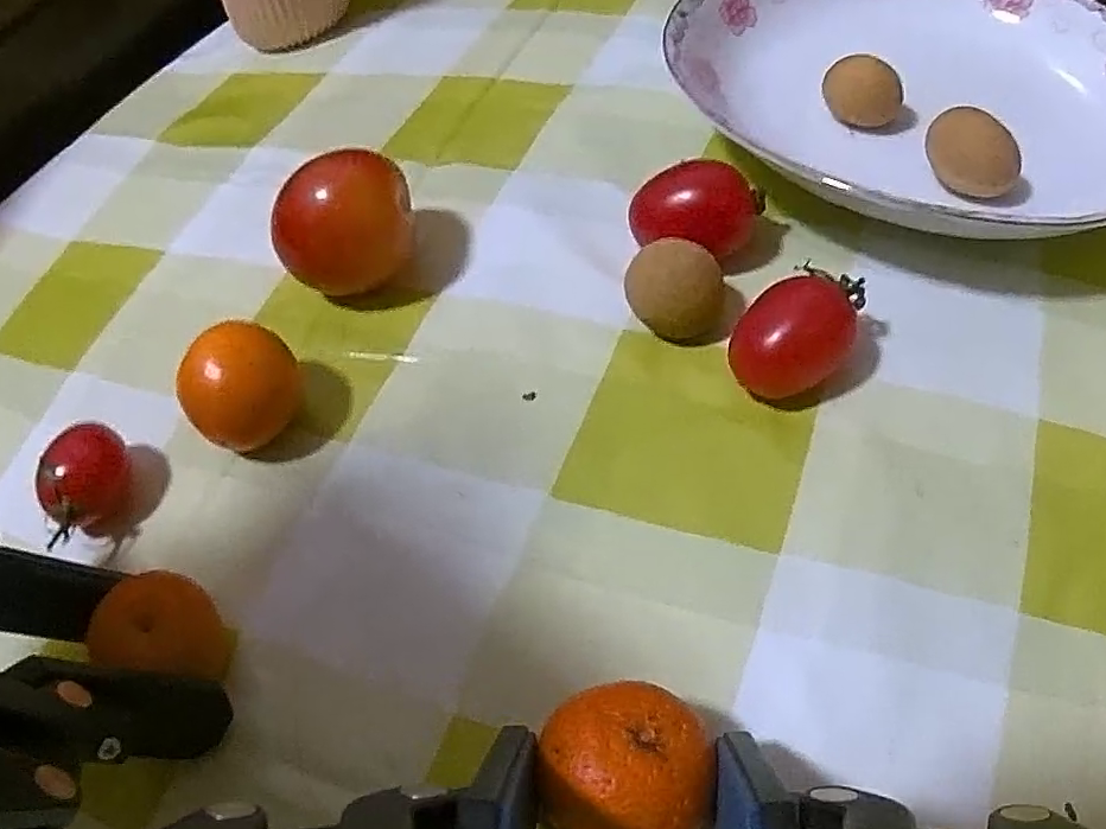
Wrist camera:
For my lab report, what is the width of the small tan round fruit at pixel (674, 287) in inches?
1.0 in
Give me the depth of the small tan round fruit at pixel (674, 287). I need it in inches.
8.6 in
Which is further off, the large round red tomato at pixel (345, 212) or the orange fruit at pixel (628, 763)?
The large round red tomato
